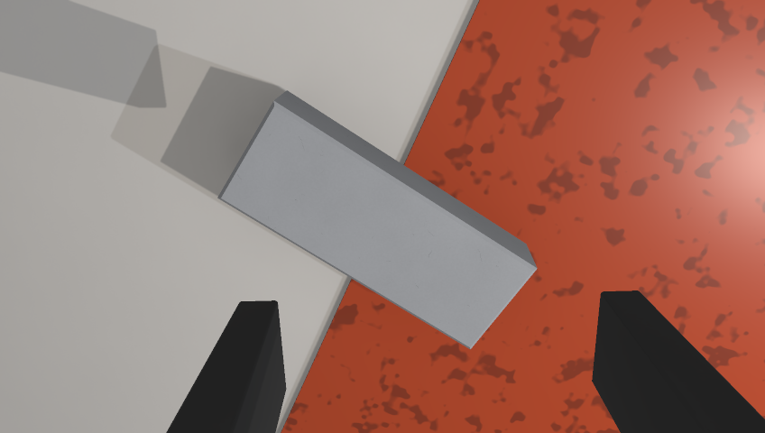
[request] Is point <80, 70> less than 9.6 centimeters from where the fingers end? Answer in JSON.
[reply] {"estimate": false}
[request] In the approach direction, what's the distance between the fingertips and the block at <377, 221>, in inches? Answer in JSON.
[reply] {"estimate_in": 4.1}
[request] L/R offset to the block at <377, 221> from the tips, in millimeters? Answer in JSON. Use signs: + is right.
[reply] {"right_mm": -14}
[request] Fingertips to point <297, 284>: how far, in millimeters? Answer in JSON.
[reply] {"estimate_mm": 153}
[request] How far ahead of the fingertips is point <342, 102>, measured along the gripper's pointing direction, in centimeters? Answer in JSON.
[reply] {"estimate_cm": 13.3}
